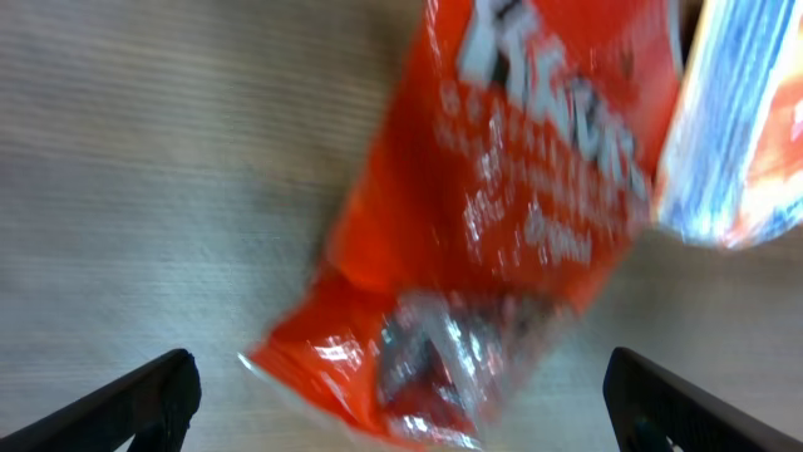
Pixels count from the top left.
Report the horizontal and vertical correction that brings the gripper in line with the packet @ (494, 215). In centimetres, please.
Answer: right by 2.2 and up by 3.3
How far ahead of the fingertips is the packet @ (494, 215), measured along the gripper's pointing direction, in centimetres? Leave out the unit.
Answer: 1.5
